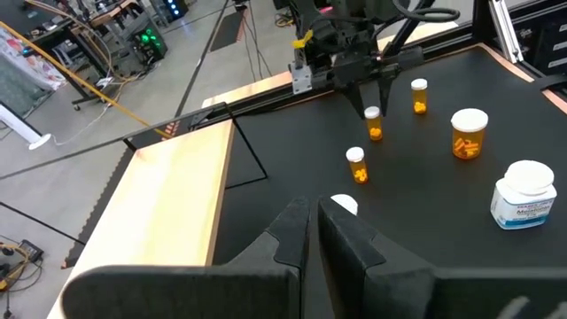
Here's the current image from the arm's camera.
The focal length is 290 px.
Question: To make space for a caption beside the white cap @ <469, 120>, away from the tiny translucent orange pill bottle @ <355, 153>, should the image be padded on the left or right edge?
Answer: right

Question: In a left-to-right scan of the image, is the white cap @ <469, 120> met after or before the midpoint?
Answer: after

